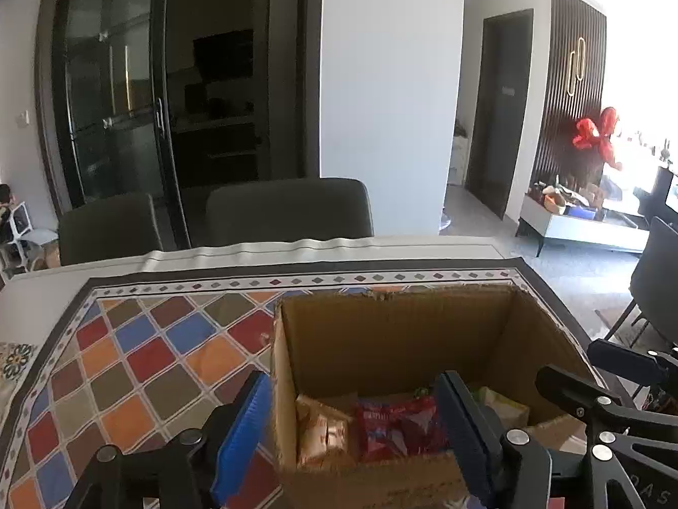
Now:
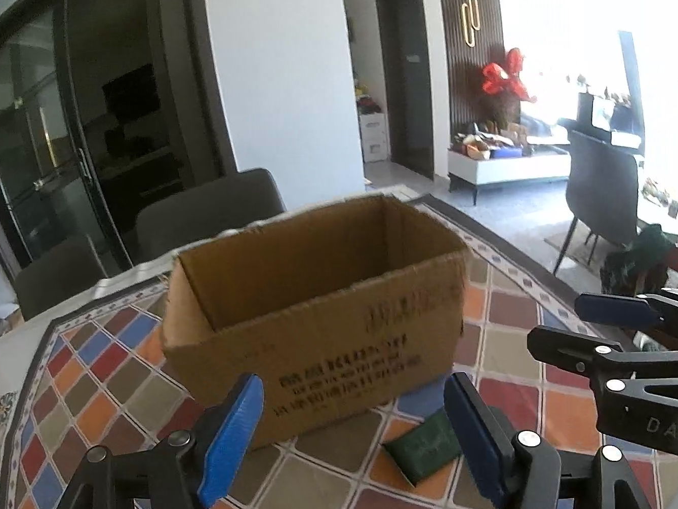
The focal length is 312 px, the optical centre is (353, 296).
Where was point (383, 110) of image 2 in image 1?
[468, 135]
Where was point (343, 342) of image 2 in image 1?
hidden
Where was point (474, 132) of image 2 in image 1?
[554, 183]
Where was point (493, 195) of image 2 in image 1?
[557, 251]
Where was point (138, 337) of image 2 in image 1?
[189, 340]
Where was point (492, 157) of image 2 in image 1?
[566, 213]
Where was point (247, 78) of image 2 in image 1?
[351, 73]
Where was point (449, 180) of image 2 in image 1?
[518, 224]
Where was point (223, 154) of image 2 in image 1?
[308, 137]
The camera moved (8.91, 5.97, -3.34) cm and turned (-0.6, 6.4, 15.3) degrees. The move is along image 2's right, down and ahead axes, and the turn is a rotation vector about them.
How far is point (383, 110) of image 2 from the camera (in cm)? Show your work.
Match in image 1: (468, 135)
Lens distortion: too large to triangulate
Estimated depth ≈ 310.5 cm
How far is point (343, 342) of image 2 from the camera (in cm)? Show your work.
Match in image 1: hidden, so can't triangulate
Estimated depth ≈ 21.4 cm
